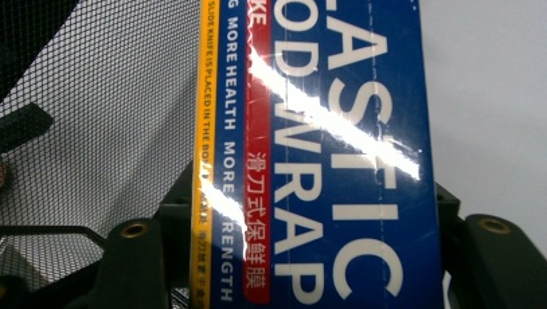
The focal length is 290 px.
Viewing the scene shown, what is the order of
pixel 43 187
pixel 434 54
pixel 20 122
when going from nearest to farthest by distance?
1. pixel 20 122
2. pixel 434 54
3. pixel 43 187

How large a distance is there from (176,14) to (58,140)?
178 millimetres

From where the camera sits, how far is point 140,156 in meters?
0.273

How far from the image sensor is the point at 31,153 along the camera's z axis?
0.962 feet

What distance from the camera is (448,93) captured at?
229 mm

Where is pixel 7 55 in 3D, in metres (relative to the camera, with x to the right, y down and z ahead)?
(-0.229, -0.085, 0.246)

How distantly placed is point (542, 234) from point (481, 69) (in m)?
0.126

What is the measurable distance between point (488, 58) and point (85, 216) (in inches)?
14.77

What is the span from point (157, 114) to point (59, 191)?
0.122 meters

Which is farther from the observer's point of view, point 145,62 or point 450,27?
point 145,62

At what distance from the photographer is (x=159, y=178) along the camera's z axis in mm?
266

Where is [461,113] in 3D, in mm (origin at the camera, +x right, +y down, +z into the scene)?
(144, -31, 223)

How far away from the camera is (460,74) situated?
0.231m

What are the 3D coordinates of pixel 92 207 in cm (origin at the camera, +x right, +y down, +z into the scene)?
(-17.2, 5.0, 27.3)

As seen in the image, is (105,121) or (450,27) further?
(105,121)

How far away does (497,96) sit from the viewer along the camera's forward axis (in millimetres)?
221

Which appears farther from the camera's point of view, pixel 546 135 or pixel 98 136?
pixel 98 136

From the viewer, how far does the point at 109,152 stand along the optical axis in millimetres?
281

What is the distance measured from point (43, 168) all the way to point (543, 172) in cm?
42.7

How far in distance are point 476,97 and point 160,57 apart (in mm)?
287

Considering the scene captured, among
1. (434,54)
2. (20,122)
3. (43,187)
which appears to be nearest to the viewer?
(20,122)

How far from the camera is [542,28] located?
227mm

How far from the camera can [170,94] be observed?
0.283 m
